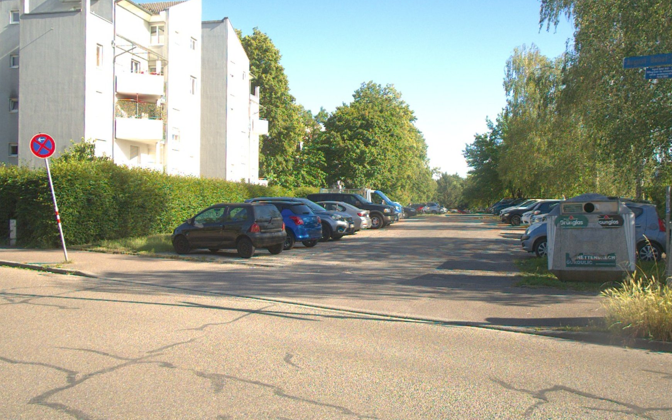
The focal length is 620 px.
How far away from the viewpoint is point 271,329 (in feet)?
26.4

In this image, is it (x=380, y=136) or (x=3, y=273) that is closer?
(x=3, y=273)

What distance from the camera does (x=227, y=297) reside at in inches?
440

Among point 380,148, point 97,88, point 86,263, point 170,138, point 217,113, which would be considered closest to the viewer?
point 86,263

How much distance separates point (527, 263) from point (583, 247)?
12.4 ft

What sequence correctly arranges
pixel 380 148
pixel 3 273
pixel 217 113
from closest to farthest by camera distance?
pixel 3 273 < pixel 217 113 < pixel 380 148

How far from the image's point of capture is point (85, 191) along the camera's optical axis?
21.2 m

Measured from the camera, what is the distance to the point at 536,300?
1006cm

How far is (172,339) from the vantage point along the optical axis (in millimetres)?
7273

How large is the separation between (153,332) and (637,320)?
5987 millimetres

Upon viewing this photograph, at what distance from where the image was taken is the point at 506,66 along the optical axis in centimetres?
5321

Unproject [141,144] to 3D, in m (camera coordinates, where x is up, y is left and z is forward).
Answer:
(4.22, 13.06, 42.07)

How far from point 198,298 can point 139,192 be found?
566 inches

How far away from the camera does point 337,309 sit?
33.1 ft

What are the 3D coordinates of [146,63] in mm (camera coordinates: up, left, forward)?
(9477, 12918, 42527)

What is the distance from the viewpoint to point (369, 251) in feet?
58.6

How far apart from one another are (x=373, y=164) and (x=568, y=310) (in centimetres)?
6877

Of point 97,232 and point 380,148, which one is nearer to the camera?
point 97,232

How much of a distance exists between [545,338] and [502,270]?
6.16 m

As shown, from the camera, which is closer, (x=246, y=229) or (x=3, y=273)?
(x=3, y=273)

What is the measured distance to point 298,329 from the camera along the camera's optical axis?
320 inches

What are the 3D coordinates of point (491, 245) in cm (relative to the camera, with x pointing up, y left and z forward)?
(-107, -492, 1970)

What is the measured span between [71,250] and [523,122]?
128 feet
